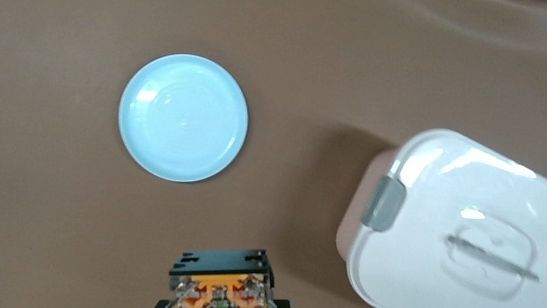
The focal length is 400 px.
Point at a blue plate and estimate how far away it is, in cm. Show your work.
Pixel: (183, 112)
Edge pixels: (119, 118), (246, 118)
Span in pixels = 246 - 119 = 127 px
Actual span ~ 18.8 cm
Distance = focal length * actual span / span in pixels = 400 * 18.8 / 127 = 59.2 cm
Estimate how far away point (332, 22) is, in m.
0.604
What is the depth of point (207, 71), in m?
0.588
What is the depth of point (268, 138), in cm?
61.3
